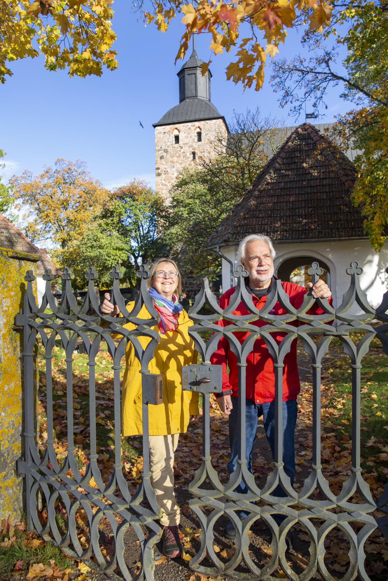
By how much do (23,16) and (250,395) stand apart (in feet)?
15.9

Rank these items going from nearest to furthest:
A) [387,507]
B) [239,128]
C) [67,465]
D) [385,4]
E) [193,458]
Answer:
[387,507], [67,465], [193,458], [385,4], [239,128]

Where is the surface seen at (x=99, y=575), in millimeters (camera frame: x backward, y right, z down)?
(-2207, -530, 1598)

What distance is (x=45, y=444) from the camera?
3928mm

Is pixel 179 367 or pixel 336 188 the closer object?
pixel 179 367

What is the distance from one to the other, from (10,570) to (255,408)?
163cm

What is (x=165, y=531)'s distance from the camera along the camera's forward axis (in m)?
2.37

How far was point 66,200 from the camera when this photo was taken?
35906 mm

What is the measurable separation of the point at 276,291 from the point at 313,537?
1.17 metres

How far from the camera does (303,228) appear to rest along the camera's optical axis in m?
11.9

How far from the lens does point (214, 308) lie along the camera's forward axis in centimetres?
187

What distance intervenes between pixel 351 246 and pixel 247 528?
453 inches

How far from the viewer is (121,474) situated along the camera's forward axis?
211cm

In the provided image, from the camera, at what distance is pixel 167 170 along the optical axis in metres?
35.6

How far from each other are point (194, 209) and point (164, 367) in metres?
22.3

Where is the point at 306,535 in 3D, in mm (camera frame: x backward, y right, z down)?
(-2537, 724, 1578)

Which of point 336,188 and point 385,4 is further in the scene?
point 336,188

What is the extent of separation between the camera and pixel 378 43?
39.7ft

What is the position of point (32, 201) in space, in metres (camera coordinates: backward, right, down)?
(-35.56, -14.52, -8.02)

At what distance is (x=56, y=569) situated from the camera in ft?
7.22

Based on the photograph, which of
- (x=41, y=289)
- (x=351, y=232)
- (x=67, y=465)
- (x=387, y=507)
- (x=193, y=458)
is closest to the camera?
(x=387, y=507)

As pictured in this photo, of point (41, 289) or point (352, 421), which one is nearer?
point (352, 421)

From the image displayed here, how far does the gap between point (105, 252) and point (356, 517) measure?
2910 cm
